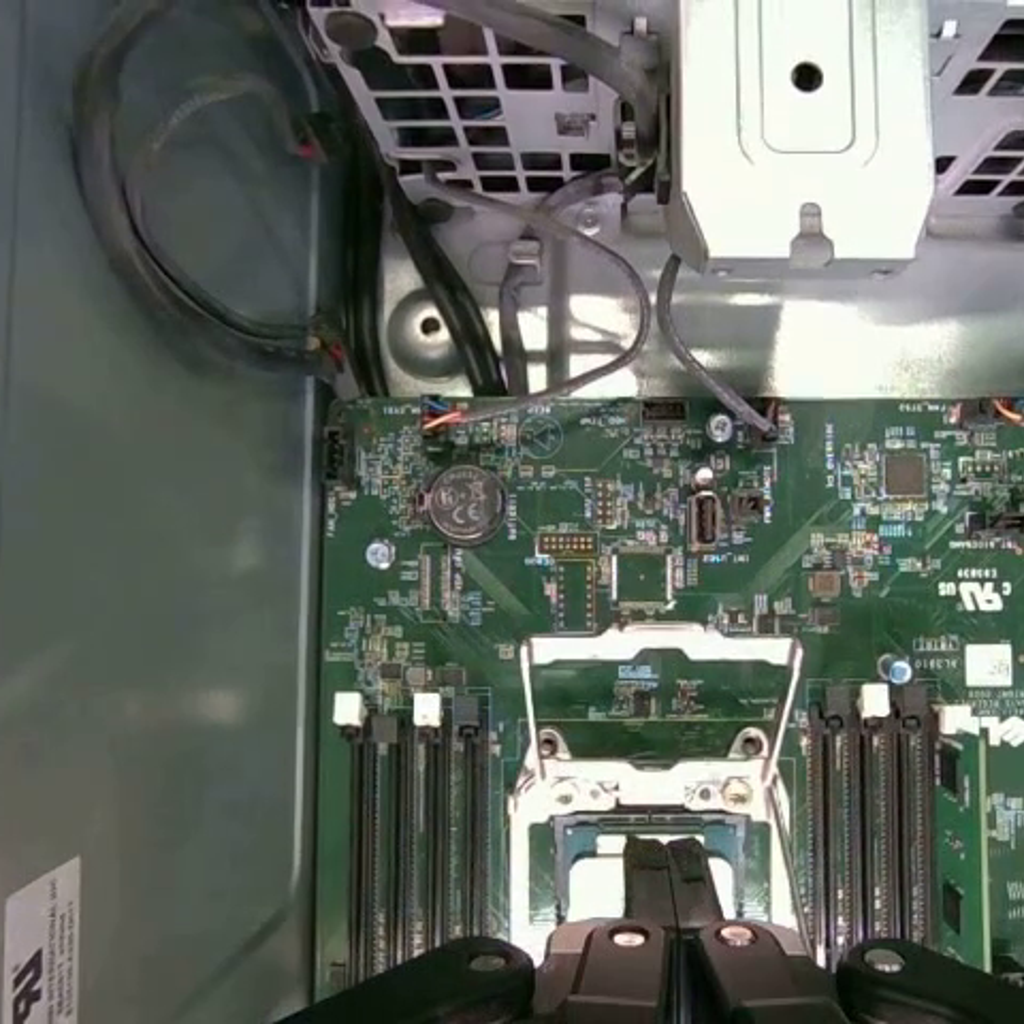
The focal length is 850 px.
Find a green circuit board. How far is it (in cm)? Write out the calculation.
Pixel: (933, 538)
Edges: (808, 906), (814, 405)
Apparent span = sqrt((814 - 808)^2 + (906 - 405)^2) = 501 px
Real span: about 13.8 cm
Distance = focal length * real span / apparent span = 850 * 13.8 / 501 = 23.4 cm
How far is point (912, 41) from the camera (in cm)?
16.0
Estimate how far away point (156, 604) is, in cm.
15.4
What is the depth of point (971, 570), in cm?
23.6
